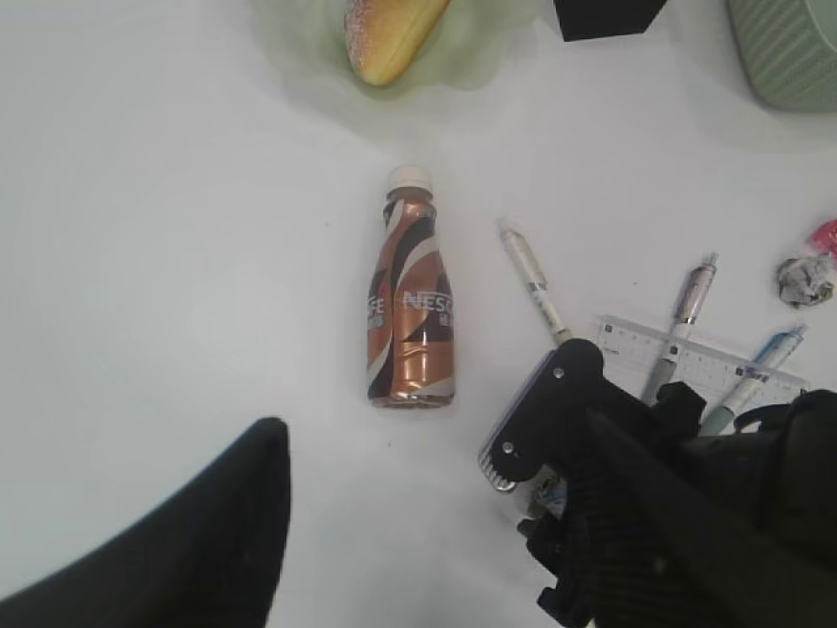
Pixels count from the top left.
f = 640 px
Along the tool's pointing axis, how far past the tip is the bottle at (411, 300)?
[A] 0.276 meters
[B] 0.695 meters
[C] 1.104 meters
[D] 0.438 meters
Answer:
[A] 0.276 meters
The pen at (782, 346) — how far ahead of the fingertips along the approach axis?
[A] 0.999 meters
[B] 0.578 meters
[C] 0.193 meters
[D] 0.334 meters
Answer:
[D] 0.334 meters
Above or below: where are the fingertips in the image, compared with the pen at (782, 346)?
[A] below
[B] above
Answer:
[A] below
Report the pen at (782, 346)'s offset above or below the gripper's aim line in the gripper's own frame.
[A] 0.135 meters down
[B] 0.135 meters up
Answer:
[A] 0.135 meters down
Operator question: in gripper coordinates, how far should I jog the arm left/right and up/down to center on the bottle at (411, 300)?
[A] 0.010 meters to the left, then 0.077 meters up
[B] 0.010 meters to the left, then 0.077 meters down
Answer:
[B] 0.010 meters to the left, then 0.077 meters down
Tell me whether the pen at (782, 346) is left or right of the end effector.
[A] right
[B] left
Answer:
[A] right
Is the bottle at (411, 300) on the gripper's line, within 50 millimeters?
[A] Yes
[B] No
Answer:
[B] No
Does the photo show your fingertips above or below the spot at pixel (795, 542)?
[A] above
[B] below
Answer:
[A] above
